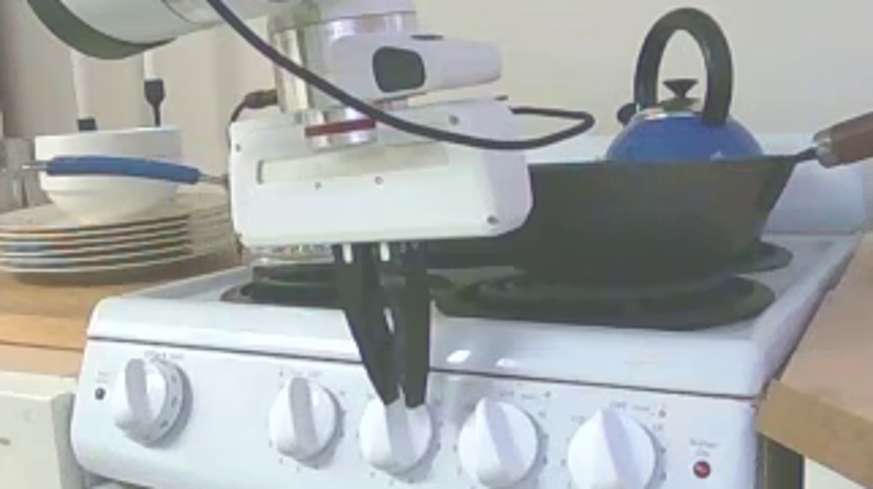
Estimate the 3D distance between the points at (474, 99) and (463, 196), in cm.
5.2
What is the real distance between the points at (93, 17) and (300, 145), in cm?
13.8
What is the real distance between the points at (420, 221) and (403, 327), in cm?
6.9
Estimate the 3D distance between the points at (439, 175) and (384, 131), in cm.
4.1
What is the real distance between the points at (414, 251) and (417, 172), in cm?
5.3
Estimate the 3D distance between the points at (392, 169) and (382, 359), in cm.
11.7
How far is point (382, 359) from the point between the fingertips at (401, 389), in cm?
2.3
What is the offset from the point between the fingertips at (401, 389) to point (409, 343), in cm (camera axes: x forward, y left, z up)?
-1.5, -0.5, 2.9
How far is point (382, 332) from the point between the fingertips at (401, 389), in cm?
3.7
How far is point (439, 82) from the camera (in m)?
0.551
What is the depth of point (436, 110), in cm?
56.1
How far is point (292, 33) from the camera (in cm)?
58.6
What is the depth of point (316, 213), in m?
0.633
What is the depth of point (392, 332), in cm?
62.4
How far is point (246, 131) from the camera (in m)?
0.656
